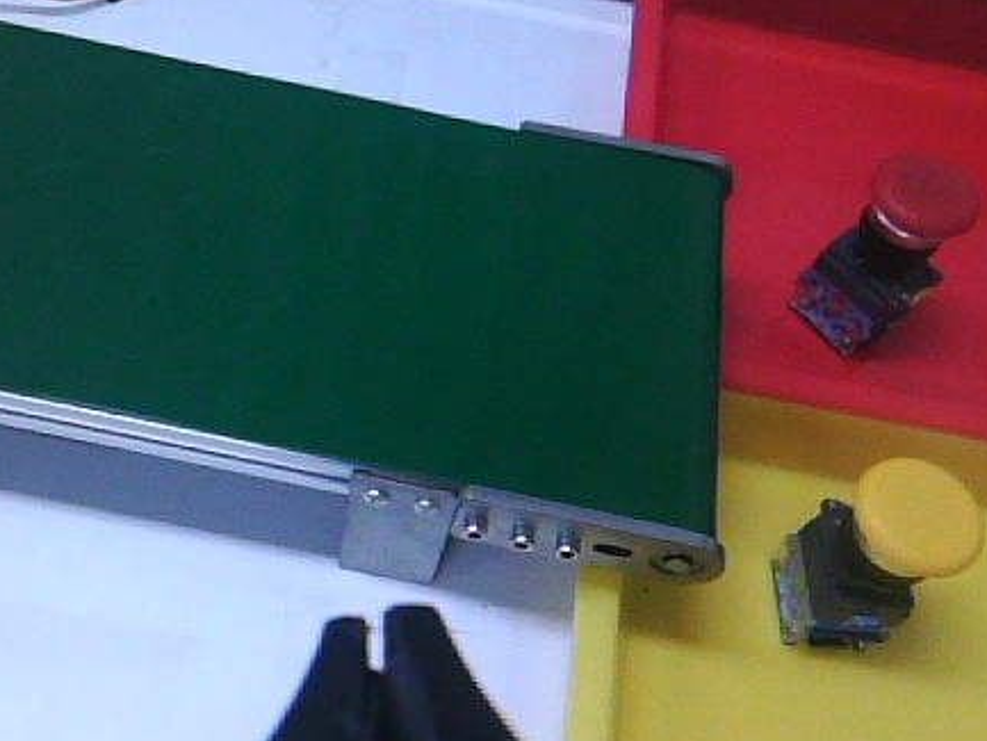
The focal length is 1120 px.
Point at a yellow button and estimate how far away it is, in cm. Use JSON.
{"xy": [917, 516], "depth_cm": 33.3}
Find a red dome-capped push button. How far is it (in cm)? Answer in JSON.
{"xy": [922, 197], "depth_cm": 39.5}
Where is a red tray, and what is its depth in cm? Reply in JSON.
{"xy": [801, 64], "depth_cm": 54.2}
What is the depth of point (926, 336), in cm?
46.0
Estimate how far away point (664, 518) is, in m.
0.333
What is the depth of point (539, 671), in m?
0.378
